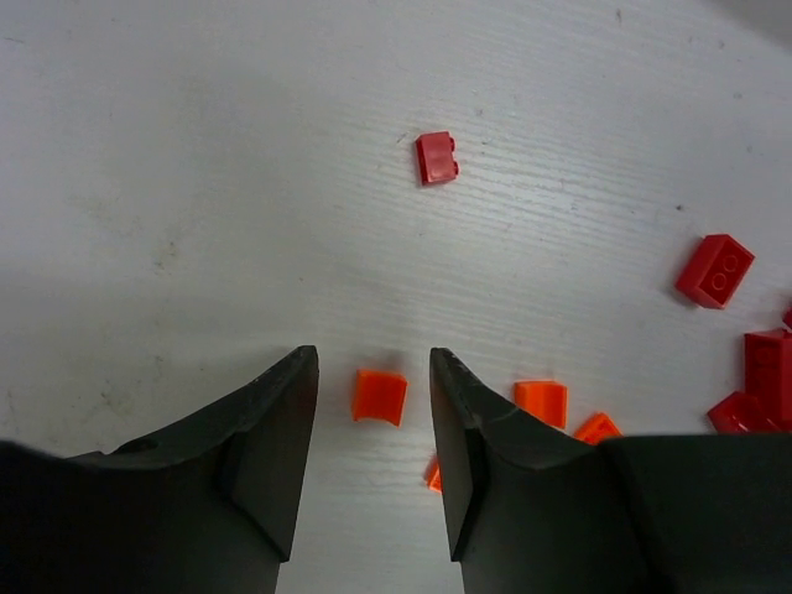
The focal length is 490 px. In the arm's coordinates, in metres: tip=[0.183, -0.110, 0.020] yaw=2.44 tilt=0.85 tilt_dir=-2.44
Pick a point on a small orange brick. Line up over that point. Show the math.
Small orange brick: pixel (542, 399)
Where the gripper would land: (373, 349)
Offset right in the picture ≈ 0.060 m
Offset up in the picture ≈ -0.020 m
Picture right, in the arm's axes = (cos(yaw), sin(yaw)) = (cos(2.44), sin(2.44)) = (-0.764, 0.645)
Picture up, in the arm's axes = (-sin(yaw), cos(yaw)) = (-0.645, -0.764)
Move = offset right × picture right + offset up × picture up = 0.060 × (-0.764, 0.645) + (-0.020) × (-0.645, -0.764) = (-0.033, 0.054) m
Goal = tip + move = (0.183, -0.110) + (-0.033, 0.054) = (0.150, -0.056) m
Distance to move = √((-0.033)² + 0.054²) = 0.063 m
Lined up to begin with (within 0.02 m)? 0.063 ≥ 0.02, so no
